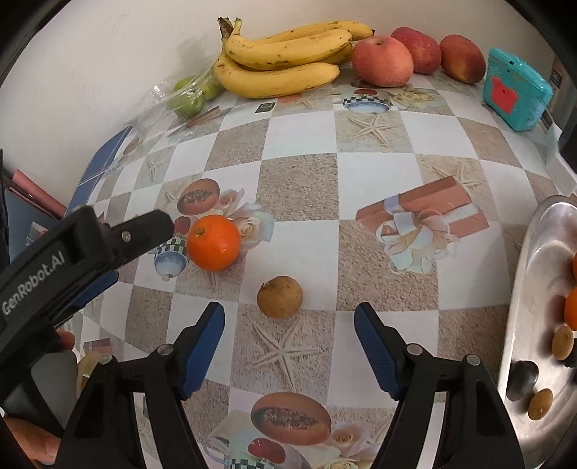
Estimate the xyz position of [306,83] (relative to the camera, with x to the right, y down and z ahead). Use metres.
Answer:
(0.022, -0.184, 0.198)

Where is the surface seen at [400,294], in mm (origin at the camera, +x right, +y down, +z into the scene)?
(69, 28, 120)

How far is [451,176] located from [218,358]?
0.222 m

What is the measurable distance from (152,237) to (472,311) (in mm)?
191

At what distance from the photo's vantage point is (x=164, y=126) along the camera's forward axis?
299 millimetres

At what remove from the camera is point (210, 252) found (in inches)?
5.39

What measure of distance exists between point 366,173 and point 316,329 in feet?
0.385

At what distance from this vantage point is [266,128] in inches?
7.93

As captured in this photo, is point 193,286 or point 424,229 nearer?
point 424,229

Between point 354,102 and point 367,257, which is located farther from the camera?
point 354,102

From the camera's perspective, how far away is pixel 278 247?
15.4cm

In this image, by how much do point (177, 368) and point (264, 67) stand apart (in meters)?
0.291

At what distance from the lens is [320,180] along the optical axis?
0.163 m

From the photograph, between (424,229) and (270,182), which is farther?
(270,182)

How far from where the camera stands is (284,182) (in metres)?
0.172

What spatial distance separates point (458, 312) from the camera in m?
0.104

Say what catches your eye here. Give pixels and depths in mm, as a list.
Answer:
- small brown fruit (280, 297): 119 mm

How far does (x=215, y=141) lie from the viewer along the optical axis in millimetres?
220
